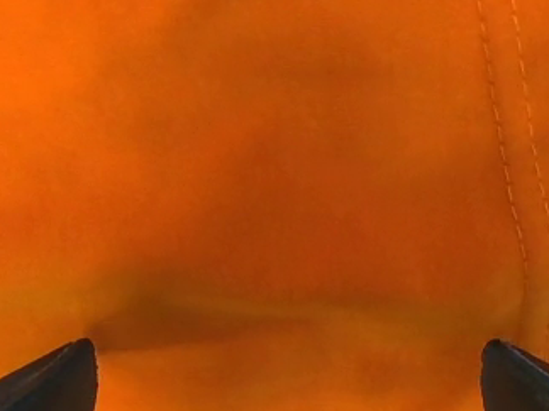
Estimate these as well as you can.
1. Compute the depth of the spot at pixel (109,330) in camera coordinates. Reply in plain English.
Depth: 15.1 cm.
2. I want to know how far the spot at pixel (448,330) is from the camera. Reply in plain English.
The camera is 14.8 cm from the spot at pixel (448,330).
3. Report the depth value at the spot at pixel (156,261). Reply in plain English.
About 14.2 cm from the camera.
